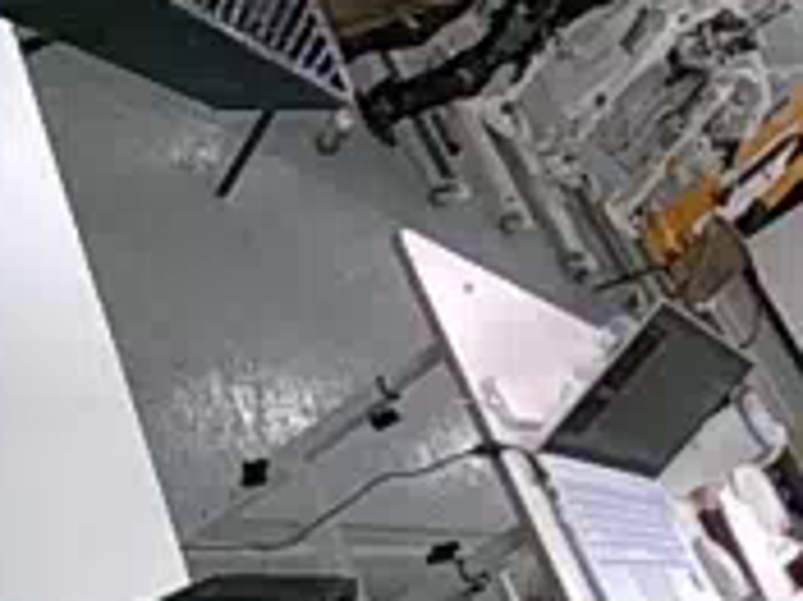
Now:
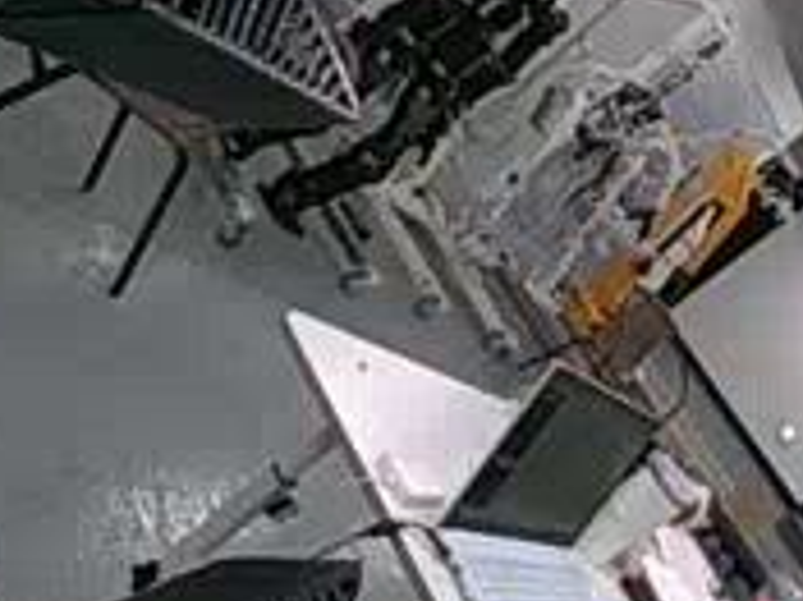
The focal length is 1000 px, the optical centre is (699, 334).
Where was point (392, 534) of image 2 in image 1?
[494, 455]
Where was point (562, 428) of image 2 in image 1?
[660, 363]
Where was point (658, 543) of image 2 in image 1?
[734, 479]
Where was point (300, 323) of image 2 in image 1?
[412, 241]
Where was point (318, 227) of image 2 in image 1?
[410, 138]
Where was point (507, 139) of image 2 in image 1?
[597, 60]
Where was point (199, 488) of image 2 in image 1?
[295, 387]
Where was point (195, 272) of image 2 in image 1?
[295, 177]
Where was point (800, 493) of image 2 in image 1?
out of view
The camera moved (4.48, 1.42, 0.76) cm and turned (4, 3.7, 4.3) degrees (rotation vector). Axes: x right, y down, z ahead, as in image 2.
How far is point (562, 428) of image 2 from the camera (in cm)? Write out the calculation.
Same point in image 1: (660, 363)
Lens distortion: small
Corrected for the turn = (660, 363) rotated by (-4, -3.7, -4.3) degrees = (600, 439)
Shift in x = 600 - 562 = 38 px
Pixels from centre = 600 - 699 = -99 px
Depth = (focal length * move right - pixels from centre * move ahead) / shift = (1000 * 4.48 - (-99) * 0.76) / 38 = (4480 - (-75.24)) / 38 = 4555.24 / 38 = 119.9 cm
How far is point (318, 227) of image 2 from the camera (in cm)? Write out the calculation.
Same point in image 1: (410, 138)
Lens distortion: small
Corrected for the turn = (410, 138) rotated by (-4, -3.7, -4.3) degrees = (331, 231)
Shift in x = 331 - 318 = 13 px
Pixels from centre = 331 - 699 = -368 px
Depth = (focal length * move right - pixels from centre * move ahead) / shift = (1000 * 4.48 - (-368) * 0.76) / 13 = (4480 - (-279.68)) / 13 = 4759.68 / 13 = 366.1 cm
